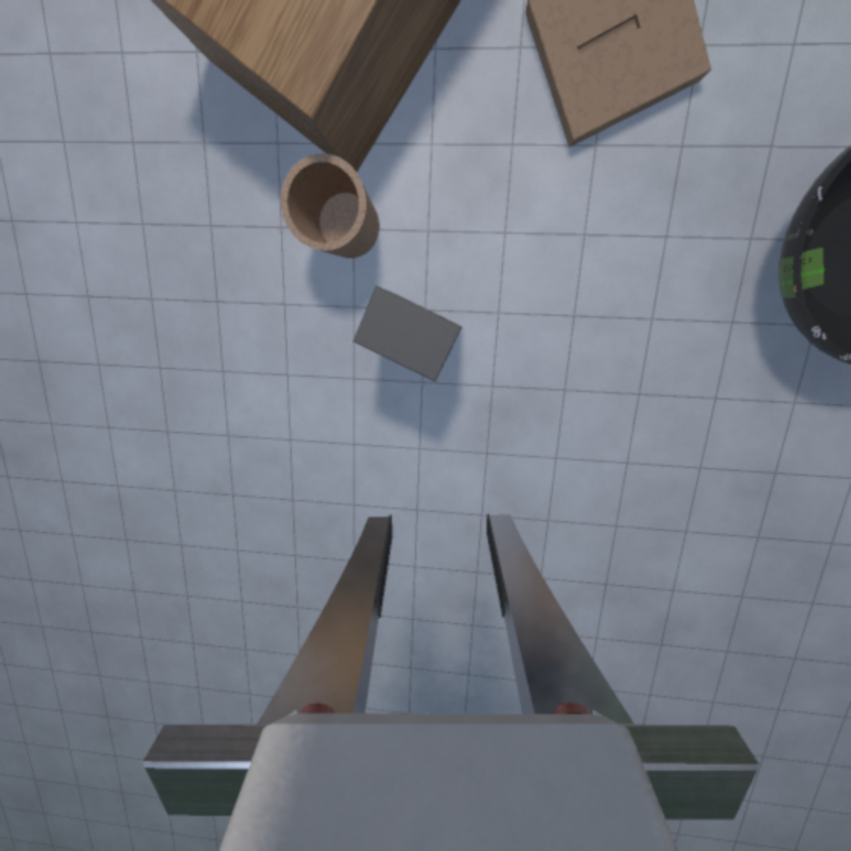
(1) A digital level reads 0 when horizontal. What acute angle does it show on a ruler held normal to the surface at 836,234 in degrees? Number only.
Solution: 90
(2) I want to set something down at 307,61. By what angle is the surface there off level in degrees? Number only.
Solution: 0
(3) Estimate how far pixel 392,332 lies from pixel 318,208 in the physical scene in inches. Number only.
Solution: 4
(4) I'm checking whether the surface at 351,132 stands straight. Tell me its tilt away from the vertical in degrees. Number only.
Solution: 0
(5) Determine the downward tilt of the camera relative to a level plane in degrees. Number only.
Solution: 75
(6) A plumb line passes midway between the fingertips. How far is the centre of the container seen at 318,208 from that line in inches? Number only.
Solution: 5
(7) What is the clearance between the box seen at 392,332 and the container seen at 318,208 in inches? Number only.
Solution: 1
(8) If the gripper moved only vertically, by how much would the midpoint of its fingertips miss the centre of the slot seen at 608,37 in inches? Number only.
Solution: 9
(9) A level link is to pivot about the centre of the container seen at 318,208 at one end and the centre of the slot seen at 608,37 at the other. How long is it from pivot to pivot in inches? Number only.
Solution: 7
